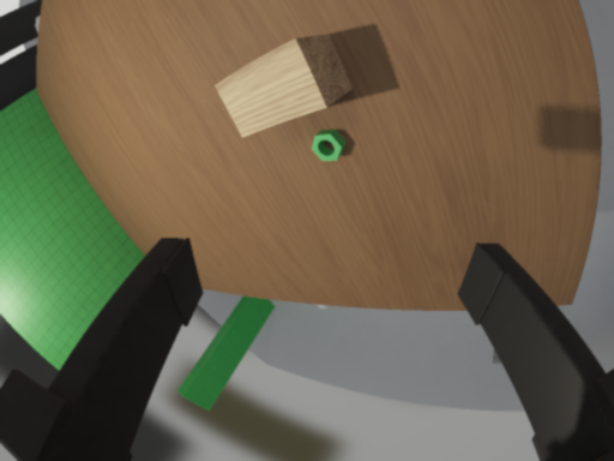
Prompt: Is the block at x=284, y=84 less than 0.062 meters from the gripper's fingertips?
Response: no

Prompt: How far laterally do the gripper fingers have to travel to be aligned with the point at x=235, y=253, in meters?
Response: left 0.147 meters

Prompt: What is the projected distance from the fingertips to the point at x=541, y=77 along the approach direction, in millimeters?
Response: 81 millimeters

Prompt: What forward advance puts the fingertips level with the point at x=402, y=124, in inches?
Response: 5.6 inches

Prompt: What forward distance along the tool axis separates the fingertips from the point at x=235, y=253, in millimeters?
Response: 325 millimeters

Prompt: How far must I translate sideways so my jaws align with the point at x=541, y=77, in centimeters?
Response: right 15.4 centimeters

